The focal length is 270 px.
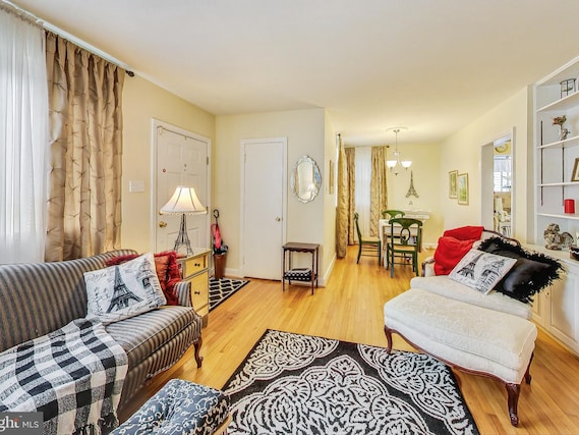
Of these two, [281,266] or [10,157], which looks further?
[281,266]

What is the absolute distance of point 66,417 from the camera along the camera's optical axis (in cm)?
115

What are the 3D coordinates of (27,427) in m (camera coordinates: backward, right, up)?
(-1.07, -1.01, -0.81)

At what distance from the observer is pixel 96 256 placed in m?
2.12

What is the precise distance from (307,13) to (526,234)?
3.13 metres

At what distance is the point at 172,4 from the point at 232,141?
2431 millimetres

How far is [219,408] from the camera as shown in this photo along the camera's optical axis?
109 centimetres

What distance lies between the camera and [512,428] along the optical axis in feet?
4.69

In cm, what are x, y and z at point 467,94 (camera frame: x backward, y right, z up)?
(-315, 217, 149)

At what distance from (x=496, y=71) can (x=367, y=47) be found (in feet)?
4.71

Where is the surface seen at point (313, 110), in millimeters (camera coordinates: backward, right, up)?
(-3779, 362, 1523)

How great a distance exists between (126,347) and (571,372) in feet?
9.85

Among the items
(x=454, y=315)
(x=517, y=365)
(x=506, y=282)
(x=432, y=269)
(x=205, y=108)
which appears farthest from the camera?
(x=205, y=108)

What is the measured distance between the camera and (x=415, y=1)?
166cm

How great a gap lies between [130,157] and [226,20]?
1.67 metres

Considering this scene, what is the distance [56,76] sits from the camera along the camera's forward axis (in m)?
2.09

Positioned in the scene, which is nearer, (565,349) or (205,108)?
(565,349)

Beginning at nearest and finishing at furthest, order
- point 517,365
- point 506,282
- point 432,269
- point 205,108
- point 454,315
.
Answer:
point 517,365, point 454,315, point 506,282, point 432,269, point 205,108

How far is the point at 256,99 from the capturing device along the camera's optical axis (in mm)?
3441

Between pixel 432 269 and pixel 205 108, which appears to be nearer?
pixel 432 269

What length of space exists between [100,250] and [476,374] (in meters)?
2.96

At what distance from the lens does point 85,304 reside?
183 centimetres

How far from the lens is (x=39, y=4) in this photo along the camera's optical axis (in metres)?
1.82
